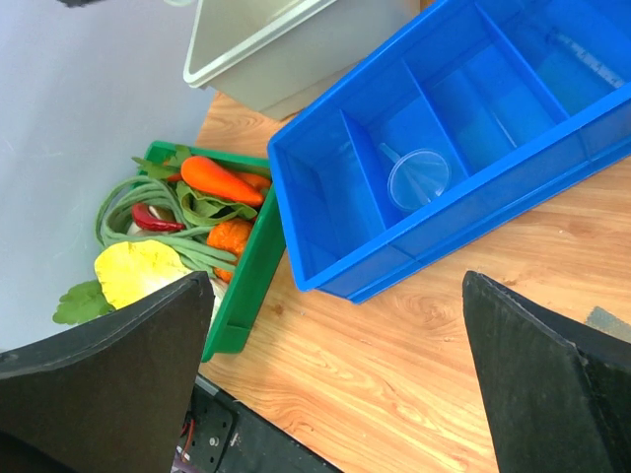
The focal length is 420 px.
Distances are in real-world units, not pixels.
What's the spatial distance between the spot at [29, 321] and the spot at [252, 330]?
around 16 inches
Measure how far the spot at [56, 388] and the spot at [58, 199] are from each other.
around 28 inches
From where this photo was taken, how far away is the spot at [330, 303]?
around 18 inches
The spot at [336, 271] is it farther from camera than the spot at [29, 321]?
no
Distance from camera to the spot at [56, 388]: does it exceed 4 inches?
no
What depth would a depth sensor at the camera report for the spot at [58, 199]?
around 27 inches
